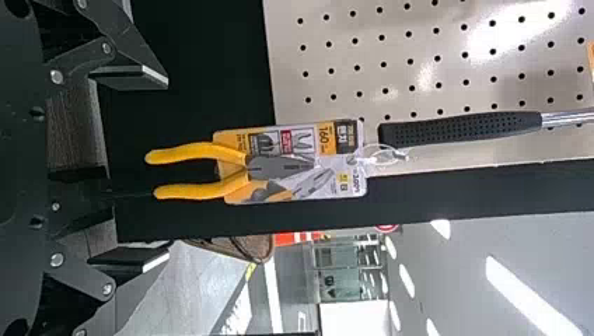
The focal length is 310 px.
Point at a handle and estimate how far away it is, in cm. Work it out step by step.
Location: (481, 126)
Edge pixels: (459, 117), (461, 140)
Apparent span = √((461 − 459)² + (140 − 117)²) = 23 px
True span ≈ 2.1 cm
Depth = focal length × true span ÷ apparent span = 310 × 2.1 ÷ 23 = 28.3 cm
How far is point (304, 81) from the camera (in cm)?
34.6
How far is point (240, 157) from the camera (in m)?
0.262
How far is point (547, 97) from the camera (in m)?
0.327
